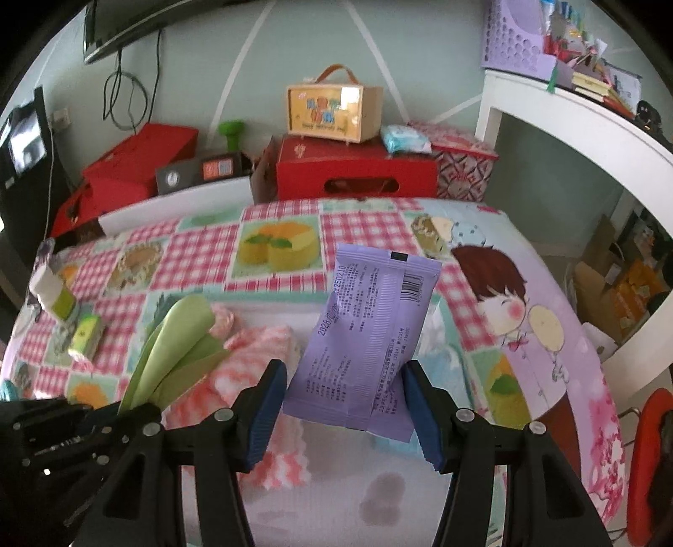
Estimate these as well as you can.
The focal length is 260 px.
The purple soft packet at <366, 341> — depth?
4.5 in
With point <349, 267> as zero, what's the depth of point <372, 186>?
13.4 in
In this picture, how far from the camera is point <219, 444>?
2.3 in
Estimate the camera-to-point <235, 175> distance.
16.1 in
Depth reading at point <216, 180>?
15.8 in
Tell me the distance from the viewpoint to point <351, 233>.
13.6 in
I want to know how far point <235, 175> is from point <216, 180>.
1.5 in
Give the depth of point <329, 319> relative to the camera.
4.9 in
